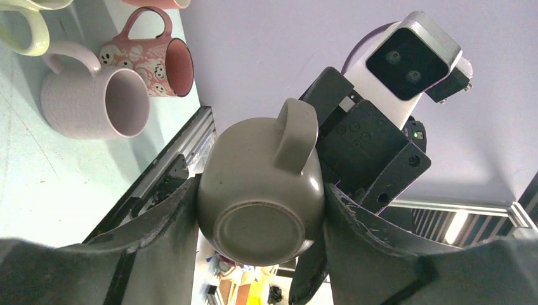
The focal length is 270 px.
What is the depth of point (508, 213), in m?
0.798
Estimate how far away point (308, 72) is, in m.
0.697
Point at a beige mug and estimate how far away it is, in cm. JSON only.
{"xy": [254, 171], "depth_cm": 11.1}
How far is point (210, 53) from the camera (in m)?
0.714
